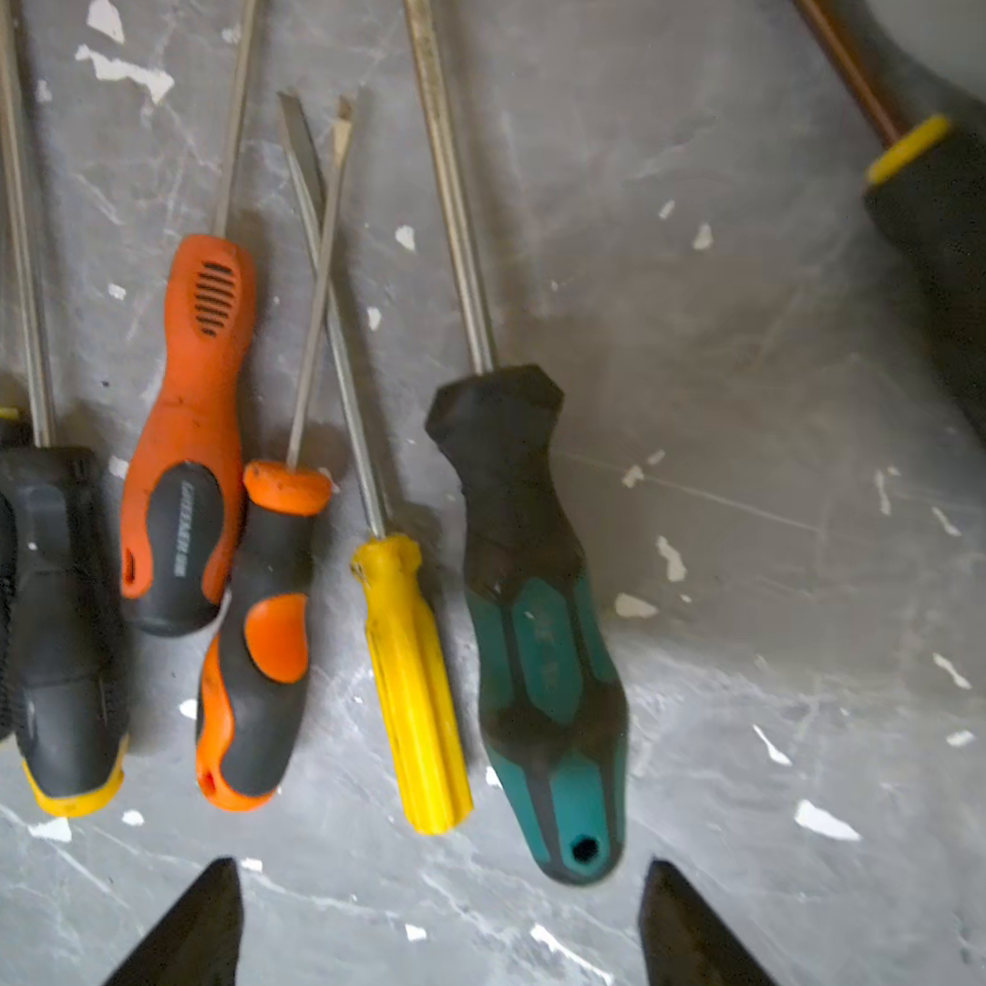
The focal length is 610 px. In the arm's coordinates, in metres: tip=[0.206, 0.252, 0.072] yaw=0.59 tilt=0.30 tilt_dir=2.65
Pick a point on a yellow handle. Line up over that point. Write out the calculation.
Yellow handle: pixel (414, 676)
Spot straight below the gripper: (455, 702)
Offset right in the picture ≈ -0.010 m
Offset up in the picture ≈ 0.007 m
Picture right, in the arm's axes = (cos(yaw), sin(yaw)) = (cos(0.59), sin(0.59)) = (0.831, 0.556)
Picture up, in the arm's axes = (-sin(yaw), cos(yaw)) = (-0.556, 0.831)
Move = offset right · picture right + offset up · picture up = -0.010 · (0.831, 0.556) + 0.007 · (-0.556, 0.831) = (-0.012, 0.000) m
Goal = tip + move = (0.206, 0.252) + (-0.012, 0.000) = (0.194, 0.252) m
Distance to move = √((-0.012)² + 0.000²) = 0.012 m
Lined up to begin with (within 0.02 m)? 0.012 < 0.02, so yes
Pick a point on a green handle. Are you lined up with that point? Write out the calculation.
Green handle: pixel (544, 676)
Spot straight below the gripper: (455, 702)
Offset right in the picture ≈ 0.020 m
Offset up in the picture ≈ 0.017 m
Picture right, in the arm's axes = (cos(yaw), sin(yaw)) = (cos(0.59), sin(0.59)) = (0.831, 0.556)
Picture up, in the arm's axes = (-sin(yaw), cos(yaw)) = (-0.556, 0.831)
Move = offset right · picture right + offset up · picture up = 0.020 · (0.831, 0.556) + 0.017 · (-0.556, 0.831) = (0.007, 0.025) m
Goal = tip + move = (0.206, 0.252) + (0.007, 0.025) = (0.213, 0.277) m
Distance to move = √(0.007² + 0.025²) = 0.026 m
Lined up (within 0.02 m)? 0.026 ≥ 0.02, so no
